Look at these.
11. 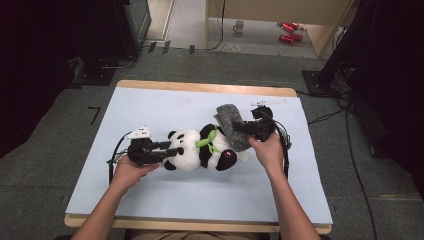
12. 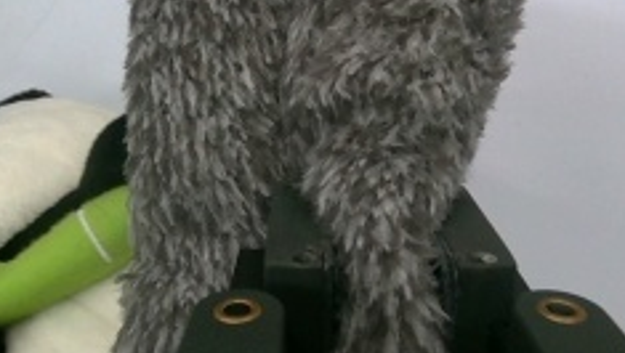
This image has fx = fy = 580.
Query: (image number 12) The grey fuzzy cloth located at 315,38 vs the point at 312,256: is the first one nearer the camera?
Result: No.
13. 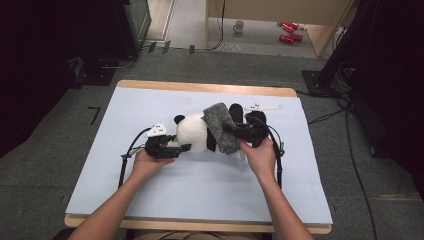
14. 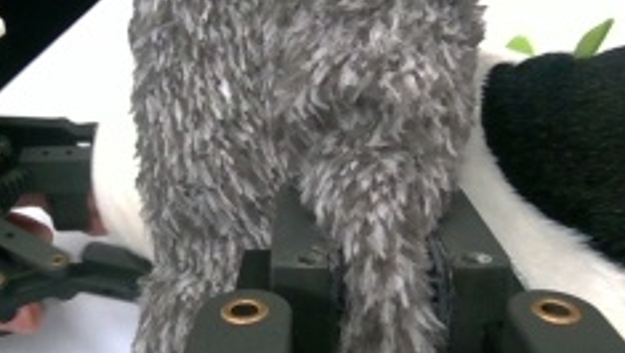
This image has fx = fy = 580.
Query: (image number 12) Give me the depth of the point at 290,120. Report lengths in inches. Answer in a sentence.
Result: By my estimate, the point at 290,120 is 4.1 inches from the camera.
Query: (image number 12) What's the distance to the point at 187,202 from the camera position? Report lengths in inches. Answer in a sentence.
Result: The distance from the camera to the point at 187,202 comes out to 4.2 inches.
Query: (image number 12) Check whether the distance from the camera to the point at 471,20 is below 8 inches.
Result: Yes.
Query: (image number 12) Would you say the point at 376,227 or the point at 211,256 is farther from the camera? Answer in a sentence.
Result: Of the point at 376,227 and the point at 211,256, the one with the larger depth is the point at 211,256.
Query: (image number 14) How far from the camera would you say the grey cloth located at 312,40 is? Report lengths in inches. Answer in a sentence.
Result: The range from the camera to the grey cloth located at 312,40 is 3.7 inches.
